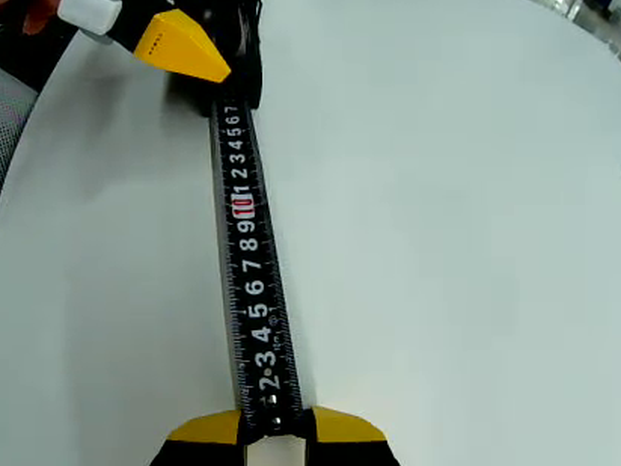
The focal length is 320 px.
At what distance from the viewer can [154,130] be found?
173mm

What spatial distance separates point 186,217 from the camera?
5.95 inches

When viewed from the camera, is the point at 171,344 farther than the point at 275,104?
No

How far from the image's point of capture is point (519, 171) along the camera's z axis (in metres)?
0.177

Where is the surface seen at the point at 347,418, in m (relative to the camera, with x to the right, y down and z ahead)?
(0.013, 0.059, 0.089)

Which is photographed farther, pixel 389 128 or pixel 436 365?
pixel 389 128

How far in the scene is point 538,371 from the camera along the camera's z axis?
0.129m

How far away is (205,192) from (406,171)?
0.354ft

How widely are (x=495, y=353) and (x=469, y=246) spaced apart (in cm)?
5.7

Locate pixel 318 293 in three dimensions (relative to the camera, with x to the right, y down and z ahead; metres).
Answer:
(0.004, 0.027, 0.141)

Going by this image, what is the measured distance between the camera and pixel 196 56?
13.7 cm

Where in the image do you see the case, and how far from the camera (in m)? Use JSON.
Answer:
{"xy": [231, 11], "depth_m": 0.143}

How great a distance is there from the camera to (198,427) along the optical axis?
0.252 ft

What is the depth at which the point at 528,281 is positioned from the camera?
0.486 ft

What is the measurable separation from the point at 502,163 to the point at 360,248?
4.66 inches

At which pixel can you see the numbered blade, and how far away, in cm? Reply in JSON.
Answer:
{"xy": [252, 260], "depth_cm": 12.3}

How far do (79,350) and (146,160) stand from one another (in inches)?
4.43

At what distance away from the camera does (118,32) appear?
123 millimetres

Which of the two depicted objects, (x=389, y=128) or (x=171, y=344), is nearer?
(x=171, y=344)
